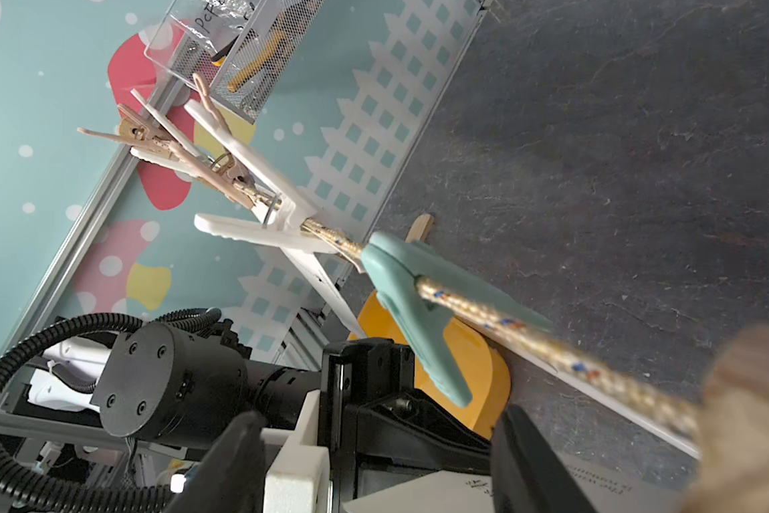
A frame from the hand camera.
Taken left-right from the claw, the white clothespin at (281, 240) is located 0.037 m left.
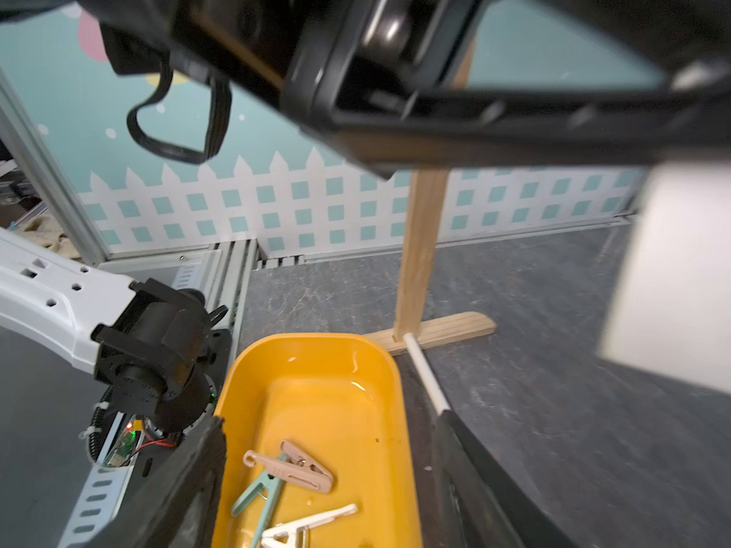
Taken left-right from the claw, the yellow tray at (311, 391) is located 0.017 m left.
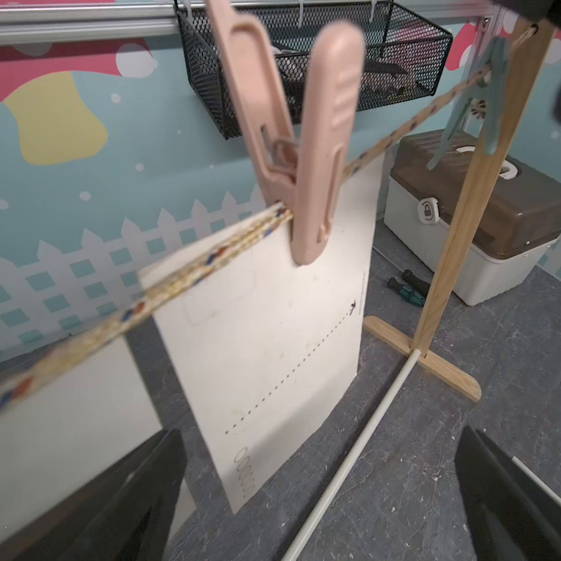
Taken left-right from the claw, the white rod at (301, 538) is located 0.018 m left.
